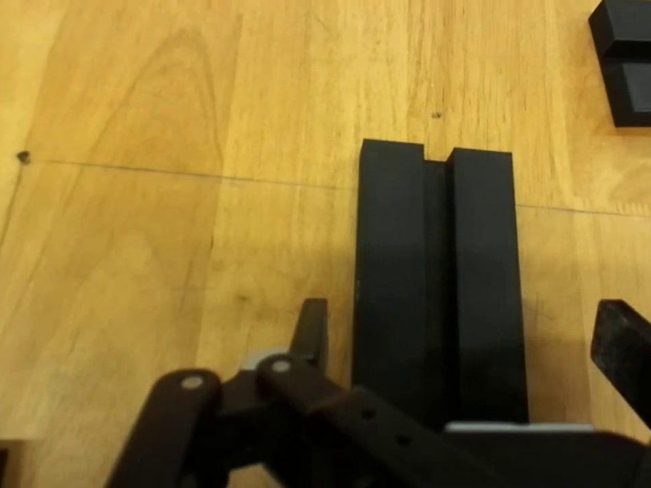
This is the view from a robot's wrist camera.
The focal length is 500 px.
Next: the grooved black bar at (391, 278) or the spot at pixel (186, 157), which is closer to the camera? The grooved black bar at (391, 278), it seems.
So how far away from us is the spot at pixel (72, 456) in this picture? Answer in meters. 0.175 m.
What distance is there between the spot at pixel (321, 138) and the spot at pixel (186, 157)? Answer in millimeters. roughly 56 mm
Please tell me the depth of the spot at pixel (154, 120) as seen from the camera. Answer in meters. It's roughly 0.214 m from the lens.
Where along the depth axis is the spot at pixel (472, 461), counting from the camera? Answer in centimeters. Roughly 7.3 cm from the viewpoint.
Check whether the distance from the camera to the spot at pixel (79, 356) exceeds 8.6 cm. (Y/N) Y
